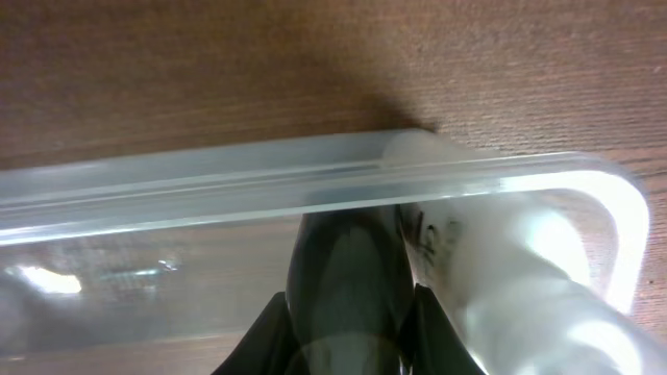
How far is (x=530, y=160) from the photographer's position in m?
0.174

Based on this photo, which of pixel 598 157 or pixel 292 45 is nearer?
pixel 292 45

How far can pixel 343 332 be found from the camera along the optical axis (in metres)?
0.066

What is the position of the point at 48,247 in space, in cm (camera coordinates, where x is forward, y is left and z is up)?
(17.8, 15.0, -3.2)

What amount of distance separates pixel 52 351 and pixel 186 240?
0.116m

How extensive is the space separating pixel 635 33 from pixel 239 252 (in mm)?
221

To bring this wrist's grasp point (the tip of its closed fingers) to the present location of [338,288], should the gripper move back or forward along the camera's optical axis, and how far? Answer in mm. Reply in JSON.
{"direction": "back", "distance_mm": 22}

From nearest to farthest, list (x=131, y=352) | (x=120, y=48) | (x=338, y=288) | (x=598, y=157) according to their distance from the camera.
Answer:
(x=338, y=288) < (x=120, y=48) < (x=598, y=157) < (x=131, y=352)

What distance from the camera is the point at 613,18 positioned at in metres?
0.153

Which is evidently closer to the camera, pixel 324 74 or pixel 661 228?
pixel 324 74

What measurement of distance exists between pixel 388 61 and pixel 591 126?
110mm

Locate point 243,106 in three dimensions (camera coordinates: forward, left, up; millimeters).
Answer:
(158, 41, 37)

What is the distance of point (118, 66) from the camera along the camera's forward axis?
15.0 cm

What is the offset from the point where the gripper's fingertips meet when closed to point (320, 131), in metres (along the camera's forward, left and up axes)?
(0.069, 0.005, 0.061)

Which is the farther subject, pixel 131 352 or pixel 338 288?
pixel 131 352

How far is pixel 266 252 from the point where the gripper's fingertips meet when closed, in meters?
0.097

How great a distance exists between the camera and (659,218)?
0.190 m

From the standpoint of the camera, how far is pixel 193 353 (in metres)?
0.207

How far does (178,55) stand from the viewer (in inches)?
5.89

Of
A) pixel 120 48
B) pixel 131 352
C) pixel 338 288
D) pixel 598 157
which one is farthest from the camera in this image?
pixel 131 352

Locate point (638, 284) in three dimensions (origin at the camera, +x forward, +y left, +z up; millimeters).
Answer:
(205, -188, -60)

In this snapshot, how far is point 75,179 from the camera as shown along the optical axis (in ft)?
0.531

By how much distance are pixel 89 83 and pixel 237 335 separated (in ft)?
0.512

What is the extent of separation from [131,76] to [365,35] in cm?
10.7

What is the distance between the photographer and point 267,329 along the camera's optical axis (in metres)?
0.068

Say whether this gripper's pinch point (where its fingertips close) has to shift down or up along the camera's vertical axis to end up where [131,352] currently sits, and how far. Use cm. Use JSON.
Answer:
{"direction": "down", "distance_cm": 6.7}

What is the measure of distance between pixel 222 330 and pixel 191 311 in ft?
0.072
